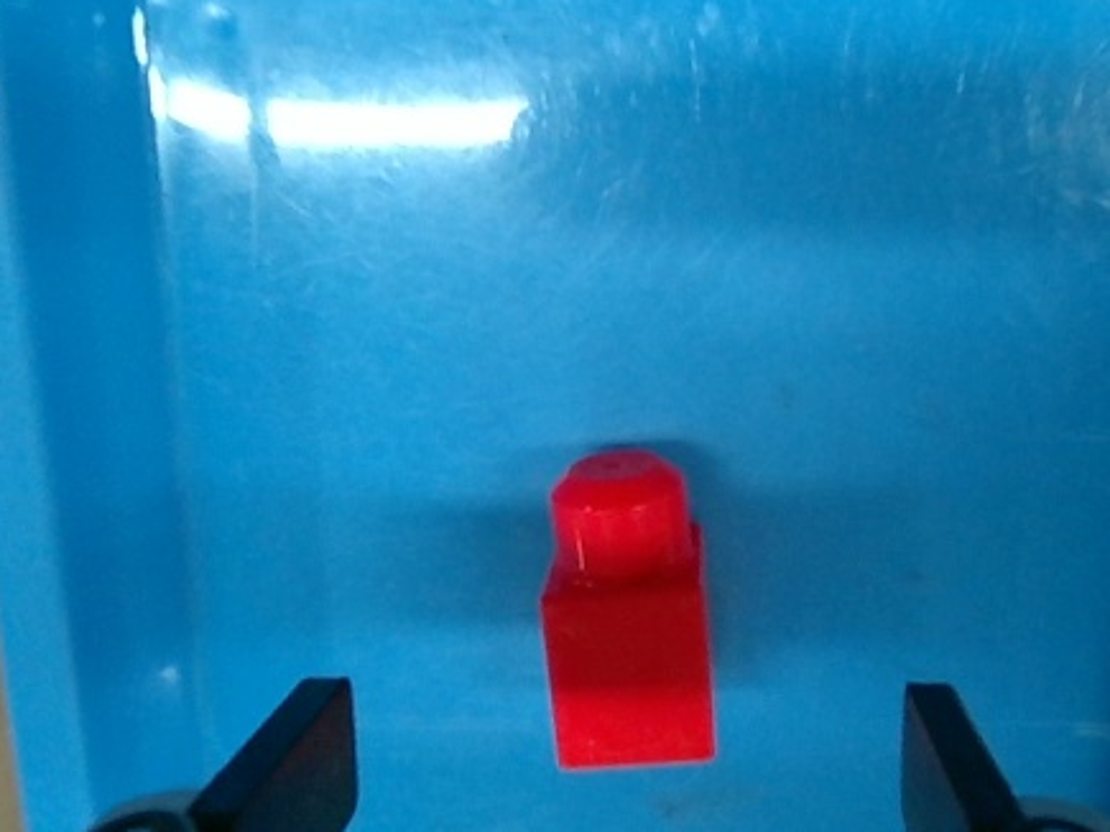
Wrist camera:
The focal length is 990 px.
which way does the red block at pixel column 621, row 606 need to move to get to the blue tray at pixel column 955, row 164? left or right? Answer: right
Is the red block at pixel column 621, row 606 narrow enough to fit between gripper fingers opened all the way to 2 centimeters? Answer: nope
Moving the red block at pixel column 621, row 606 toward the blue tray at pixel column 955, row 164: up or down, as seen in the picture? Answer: up
